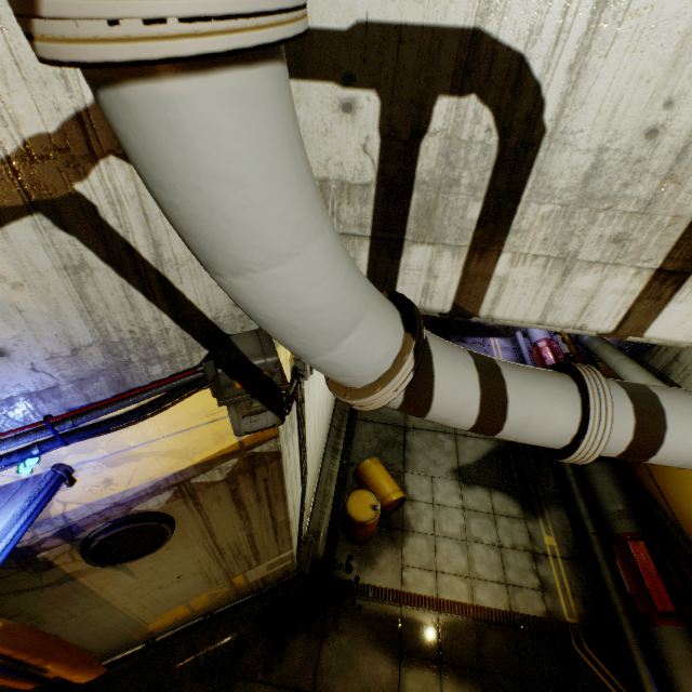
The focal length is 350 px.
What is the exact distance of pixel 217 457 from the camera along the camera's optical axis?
3.52m

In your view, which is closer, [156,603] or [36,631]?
[36,631]

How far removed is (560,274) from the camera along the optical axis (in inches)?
80.4

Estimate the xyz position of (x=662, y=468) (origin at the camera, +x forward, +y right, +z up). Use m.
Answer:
(8.33, 7.61, -2.95)

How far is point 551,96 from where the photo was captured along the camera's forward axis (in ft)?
5.04

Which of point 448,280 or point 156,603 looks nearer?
point 448,280

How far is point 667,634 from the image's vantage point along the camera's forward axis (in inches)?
252

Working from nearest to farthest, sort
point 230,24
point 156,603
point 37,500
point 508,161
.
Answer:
point 230,24 < point 508,161 < point 37,500 < point 156,603

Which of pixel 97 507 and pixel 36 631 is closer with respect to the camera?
pixel 36 631

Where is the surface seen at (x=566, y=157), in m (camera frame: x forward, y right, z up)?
(1.67, 1.06, 0.91)

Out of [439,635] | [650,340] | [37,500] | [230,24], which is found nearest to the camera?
[230,24]

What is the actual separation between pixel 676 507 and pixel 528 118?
1026cm

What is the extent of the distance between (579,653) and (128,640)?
316 inches

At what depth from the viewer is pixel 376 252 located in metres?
2.12

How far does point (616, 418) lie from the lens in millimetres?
2023

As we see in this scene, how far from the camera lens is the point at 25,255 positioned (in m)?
1.81

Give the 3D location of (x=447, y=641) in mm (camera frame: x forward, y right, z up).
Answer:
(6684, 1953, -5712)

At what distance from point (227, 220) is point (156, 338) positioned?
1775 millimetres

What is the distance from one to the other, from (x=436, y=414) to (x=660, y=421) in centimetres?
131

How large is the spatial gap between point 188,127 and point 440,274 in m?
1.65

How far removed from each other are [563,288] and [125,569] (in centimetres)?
521

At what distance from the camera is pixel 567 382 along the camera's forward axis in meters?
2.13

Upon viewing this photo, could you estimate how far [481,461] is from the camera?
9703 millimetres
